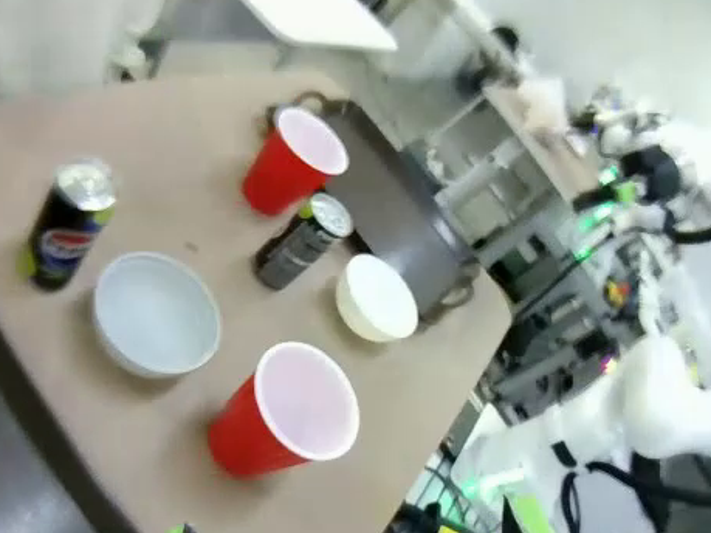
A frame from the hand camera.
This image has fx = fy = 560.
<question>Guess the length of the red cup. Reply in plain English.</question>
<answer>Approximately 4.9 inches.</answer>
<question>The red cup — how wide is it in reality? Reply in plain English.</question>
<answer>I'd say 3.5 inches.</answer>
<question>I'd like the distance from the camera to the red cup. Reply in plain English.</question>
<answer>Maybe 18.2 inches.</answer>
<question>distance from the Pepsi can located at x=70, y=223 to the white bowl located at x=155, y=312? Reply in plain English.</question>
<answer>They're about 5.5 inches apart.</answer>
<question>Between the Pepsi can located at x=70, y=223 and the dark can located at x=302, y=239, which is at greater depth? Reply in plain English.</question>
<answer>The dark can.</answer>
